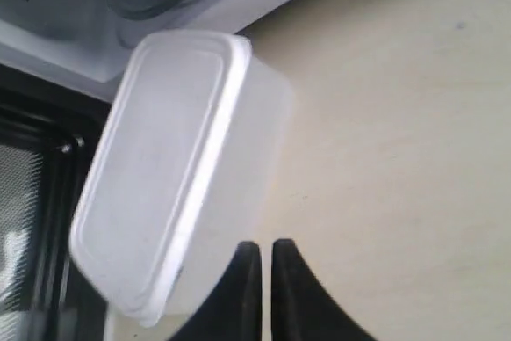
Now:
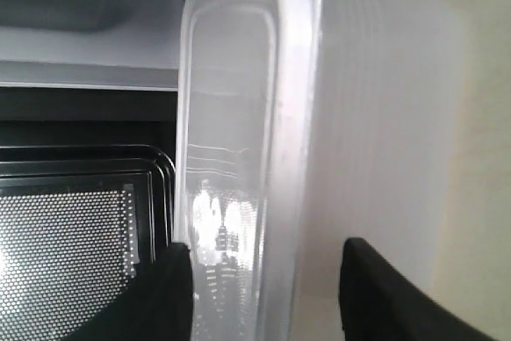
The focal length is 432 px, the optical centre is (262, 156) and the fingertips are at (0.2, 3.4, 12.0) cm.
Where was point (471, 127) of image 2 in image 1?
[295, 118]
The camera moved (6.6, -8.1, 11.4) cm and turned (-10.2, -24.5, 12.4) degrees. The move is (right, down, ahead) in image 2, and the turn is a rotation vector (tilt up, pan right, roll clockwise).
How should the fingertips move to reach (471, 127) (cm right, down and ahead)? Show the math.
Same point in image 1: (295, 118)
Lens distortion: small
Corrected for the turn = (295, 118) rotated by (10.2, 24.5, -12.4) degrees = (484, -3)
Disparity in y = -3 - 127 = -130 px
Pixels from centre = -3 - 156 = -159 px
Depth = (focal length × move down - pixels from centre × move ahead) / disparity = (432 × (-8.1) - (-159) × 11.4) / (-130) = (-3499.2 - (-1812.6)) / (-130) = -1686.6 / (-130) = 13.0 cm
Right of the camera = (x - centre x) × depth / focal length = (471 - 262) × 13.0 / 432 = 6.3 cm
Down from the camera = (y - centre y) × depth / focal length = (127 - 156) × 13.0 / 432 = -0.9 cm
Offset = (right, down, depth) - fingertips = (6.3, -0.9, 13.0) - (0.2, 3.4, 12.0) = (6.1, -4.3, 1.0) cm
If I closed now, would that point be between the fingertips? no
